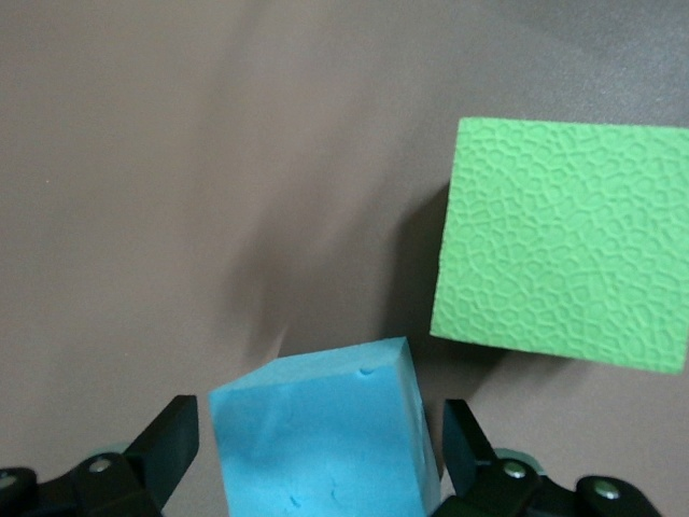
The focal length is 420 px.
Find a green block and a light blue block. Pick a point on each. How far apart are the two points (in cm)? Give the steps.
Green block: at (565, 250), depth ≈ 10.6 cm
Light blue block: at (321, 431), depth ≈ 11.7 cm
Offset across the image ≈ 8.1 cm
Depth offset = 11.7 - 10.6 = 1.1 cm
Total distance = √(offset across the image² + depth offset²) = √(8.1² + 1.1²) = 8.2 cm
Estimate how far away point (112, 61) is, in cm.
20.7
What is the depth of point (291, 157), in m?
0.18
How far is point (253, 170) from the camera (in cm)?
18.8
